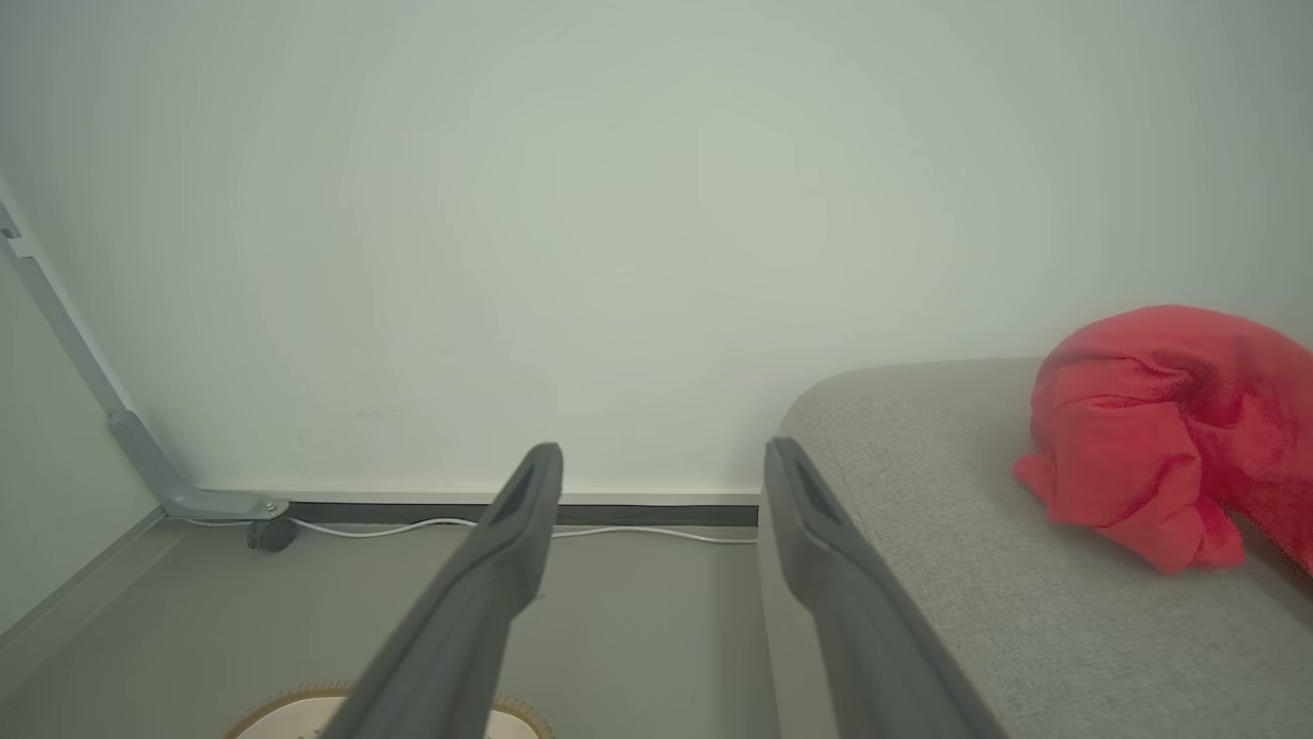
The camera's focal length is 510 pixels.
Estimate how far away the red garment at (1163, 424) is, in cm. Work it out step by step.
Real size ≈ 12.7 cm
Endpoints: (1163, 306), (1163, 573)
Size in the image = 573 − 306 = 267 px
Distance = focal length × real size ÷ size in the image = 510 × 12.7 ÷ 267 = 24.3 cm
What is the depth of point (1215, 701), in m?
0.185
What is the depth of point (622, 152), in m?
0.536
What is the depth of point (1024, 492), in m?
0.298
